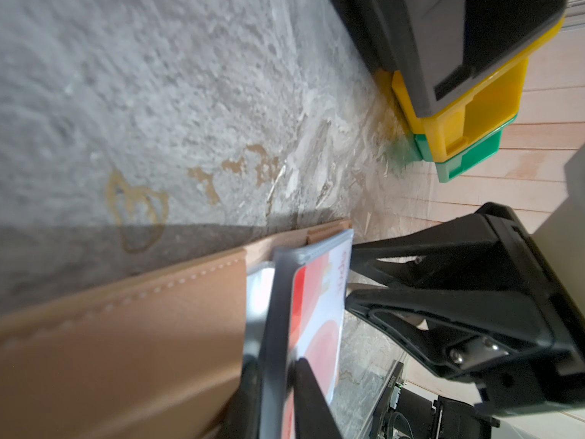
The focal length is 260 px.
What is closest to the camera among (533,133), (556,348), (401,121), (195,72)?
(195,72)

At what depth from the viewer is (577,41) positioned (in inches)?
24.48

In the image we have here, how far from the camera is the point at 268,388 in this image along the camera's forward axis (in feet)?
0.28

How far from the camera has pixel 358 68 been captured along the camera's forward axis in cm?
14.1

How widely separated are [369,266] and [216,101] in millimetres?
127

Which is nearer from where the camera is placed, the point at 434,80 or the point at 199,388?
the point at 199,388

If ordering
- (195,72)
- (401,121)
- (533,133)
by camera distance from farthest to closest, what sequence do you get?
1. (533,133)
2. (401,121)
3. (195,72)

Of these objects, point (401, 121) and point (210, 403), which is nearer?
point (210, 403)

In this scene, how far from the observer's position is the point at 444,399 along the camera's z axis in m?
0.41

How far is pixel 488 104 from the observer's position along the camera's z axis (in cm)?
24.2

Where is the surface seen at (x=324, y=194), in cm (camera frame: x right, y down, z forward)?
(1.5, -1.1, 12.9)

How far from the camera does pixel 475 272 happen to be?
0.15 m

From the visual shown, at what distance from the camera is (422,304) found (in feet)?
0.42

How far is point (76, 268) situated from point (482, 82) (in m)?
0.20

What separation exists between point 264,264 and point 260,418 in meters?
0.05

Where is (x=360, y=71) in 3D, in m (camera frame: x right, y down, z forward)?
(0.036, -0.075, 0.144)

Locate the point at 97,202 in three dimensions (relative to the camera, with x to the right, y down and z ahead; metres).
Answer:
(-0.038, -0.003, 0.047)

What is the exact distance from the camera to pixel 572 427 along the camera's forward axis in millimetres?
578

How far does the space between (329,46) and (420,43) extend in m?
0.04

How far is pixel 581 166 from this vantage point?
10.6cm

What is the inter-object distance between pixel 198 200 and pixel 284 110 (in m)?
0.05

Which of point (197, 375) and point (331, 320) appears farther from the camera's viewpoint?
point (331, 320)

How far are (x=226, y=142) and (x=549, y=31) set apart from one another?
172mm
